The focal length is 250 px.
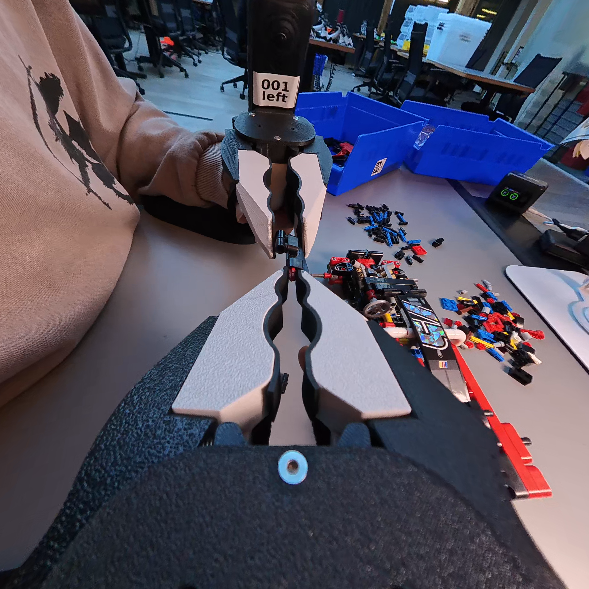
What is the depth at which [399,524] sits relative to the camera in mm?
42

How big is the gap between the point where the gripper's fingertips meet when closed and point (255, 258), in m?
0.17

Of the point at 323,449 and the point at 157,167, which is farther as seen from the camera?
the point at 157,167

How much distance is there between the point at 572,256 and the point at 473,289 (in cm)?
24.0

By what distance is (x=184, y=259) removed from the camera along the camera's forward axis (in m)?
0.29

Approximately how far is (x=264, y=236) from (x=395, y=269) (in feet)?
0.61

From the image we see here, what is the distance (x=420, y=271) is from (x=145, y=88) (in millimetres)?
4213

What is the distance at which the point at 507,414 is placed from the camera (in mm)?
221

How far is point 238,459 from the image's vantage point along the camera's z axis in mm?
51

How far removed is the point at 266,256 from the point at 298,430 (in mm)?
200

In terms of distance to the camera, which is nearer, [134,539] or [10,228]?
[134,539]

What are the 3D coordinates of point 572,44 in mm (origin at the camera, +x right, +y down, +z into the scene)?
(3968, -3569, 3530)

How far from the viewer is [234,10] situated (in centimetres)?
297.1

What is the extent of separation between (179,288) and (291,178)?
0.16 m

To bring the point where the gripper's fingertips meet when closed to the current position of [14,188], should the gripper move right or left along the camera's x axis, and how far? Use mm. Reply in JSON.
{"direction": "left", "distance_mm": 185}

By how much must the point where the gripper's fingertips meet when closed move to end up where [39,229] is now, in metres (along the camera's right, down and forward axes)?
(-0.184, -0.032, 0.025)

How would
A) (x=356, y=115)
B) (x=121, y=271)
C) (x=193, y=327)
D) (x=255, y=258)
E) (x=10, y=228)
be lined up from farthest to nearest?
(x=356, y=115), (x=255, y=258), (x=121, y=271), (x=193, y=327), (x=10, y=228)

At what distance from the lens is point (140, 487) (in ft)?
0.15

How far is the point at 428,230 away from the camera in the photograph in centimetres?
41.8

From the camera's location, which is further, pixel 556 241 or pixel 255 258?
pixel 556 241

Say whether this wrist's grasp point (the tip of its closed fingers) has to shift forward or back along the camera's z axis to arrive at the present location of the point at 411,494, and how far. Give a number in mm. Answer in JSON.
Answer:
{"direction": "back", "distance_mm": 107}

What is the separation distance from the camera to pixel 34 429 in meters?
0.16

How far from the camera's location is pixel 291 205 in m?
0.24

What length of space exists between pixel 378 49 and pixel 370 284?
21.123ft

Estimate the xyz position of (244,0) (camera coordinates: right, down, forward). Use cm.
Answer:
(-54.6, -320.3, 269.2)

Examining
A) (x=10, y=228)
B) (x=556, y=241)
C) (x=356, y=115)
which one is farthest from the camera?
(x=356, y=115)

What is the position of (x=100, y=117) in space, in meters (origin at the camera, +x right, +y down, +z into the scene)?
(-0.218, -0.198, 0.277)
